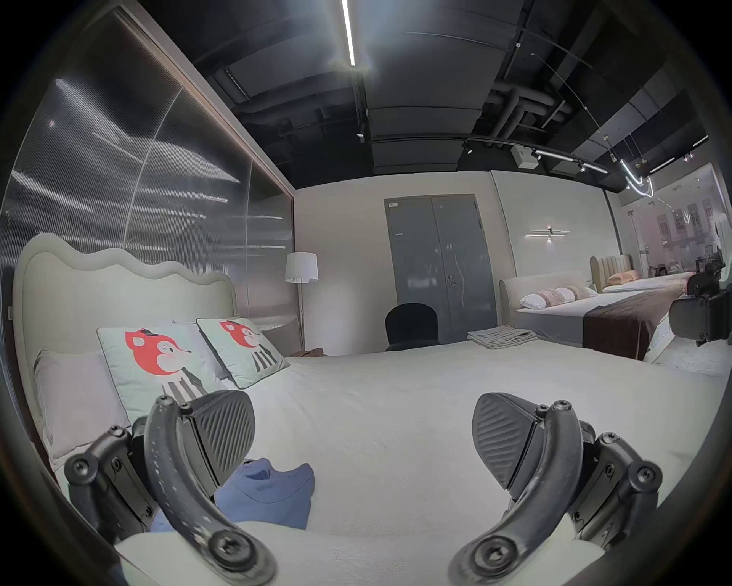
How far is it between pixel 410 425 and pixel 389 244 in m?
2.666

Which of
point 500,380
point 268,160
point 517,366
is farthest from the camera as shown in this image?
point 268,160

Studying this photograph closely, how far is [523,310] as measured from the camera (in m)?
2.310

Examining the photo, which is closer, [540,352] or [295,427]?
[295,427]

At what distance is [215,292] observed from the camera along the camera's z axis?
1.252 meters

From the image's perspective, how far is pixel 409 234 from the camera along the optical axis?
2911 millimetres

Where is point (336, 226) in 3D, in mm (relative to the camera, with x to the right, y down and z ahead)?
(-426, -935, 2976)

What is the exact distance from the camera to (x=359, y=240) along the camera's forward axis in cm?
294.0

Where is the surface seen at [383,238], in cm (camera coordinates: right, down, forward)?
(22.8, -74.9, 292.7)

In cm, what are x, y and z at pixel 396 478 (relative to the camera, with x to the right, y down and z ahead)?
(5.0, 31.2, 27.4)

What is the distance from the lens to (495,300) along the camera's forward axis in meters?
2.775

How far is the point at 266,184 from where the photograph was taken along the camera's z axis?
2243 millimetres

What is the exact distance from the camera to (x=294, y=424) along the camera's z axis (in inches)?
19.21

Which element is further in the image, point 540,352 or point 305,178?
point 305,178

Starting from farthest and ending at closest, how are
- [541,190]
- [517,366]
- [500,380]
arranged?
1. [541,190]
2. [517,366]
3. [500,380]

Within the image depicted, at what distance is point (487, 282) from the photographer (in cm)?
279.8

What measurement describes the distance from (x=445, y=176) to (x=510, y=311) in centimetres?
222.1

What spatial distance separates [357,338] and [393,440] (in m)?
2.437

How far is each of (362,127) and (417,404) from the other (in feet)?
7.720

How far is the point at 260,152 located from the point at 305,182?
44.92 inches

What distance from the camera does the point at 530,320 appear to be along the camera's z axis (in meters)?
2.109

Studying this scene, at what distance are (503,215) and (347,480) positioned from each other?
3.666 meters

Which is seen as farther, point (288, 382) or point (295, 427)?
point (288, 382)
